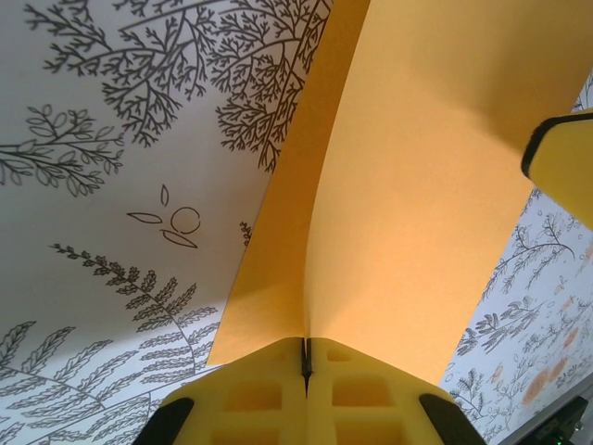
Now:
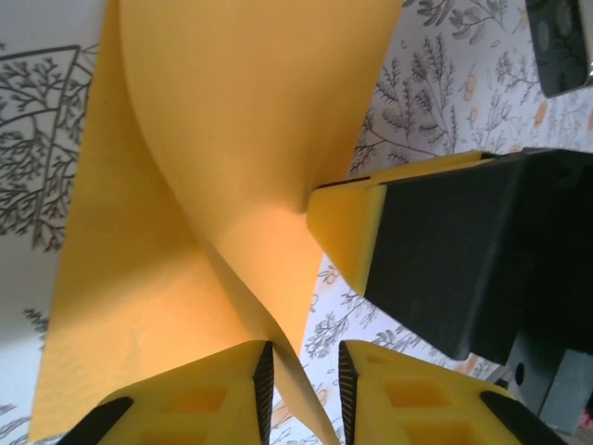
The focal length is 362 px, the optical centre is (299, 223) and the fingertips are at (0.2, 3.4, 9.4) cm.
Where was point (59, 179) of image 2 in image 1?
[288, 105]
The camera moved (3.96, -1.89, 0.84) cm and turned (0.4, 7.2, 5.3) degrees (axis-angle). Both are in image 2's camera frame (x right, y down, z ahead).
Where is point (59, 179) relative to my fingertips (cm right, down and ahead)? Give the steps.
Same point in image 1: (288, 105)
Lens distortion: small
Without the rotation = (288, 105) rotated by (-0.4, -7.2, -5.3) degrees = (231, 110)
Disparity in x = 231 − 59 = 172 px
Pixels from centre = 231 − 299 = -68 px
Depth = (focal length × move right − pixels from centre × move ahead) ÷ disparity = (362 × 3.96 − (-68) × 0.84) ÷ 172 = (1433.52 − (-57.12)) ÷ 172 = 1490.64 ÷ 172 = 8.7 cm
Right of the camera = (x − centre x) × depth ÷ focal length = (59 − 299) × 8.7 ÷ 362 = -5.8 cm
Down from the camera = (y − centre y) × depth ÷ focal length = (179 − 223) × 8.7 ÷ 362 = -1.1 cm
Offset = (right, down, depth) − fingertips = (-5.8, -1.1, 8.7) − (0.2, 3.4, 9.4) = (-6.0, -4.5, -0.7) cm
Would closing now pinch that exact spot? no
